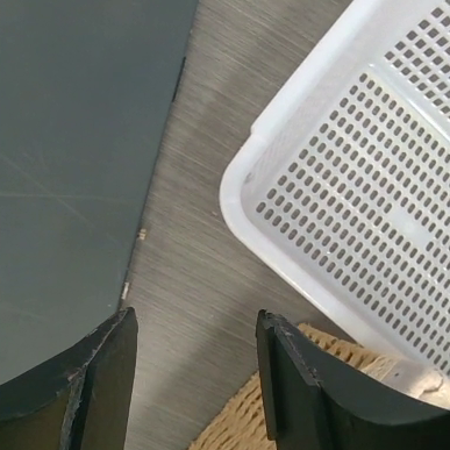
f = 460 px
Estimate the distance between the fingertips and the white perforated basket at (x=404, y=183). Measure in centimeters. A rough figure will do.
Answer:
Approximately 36 centimeters
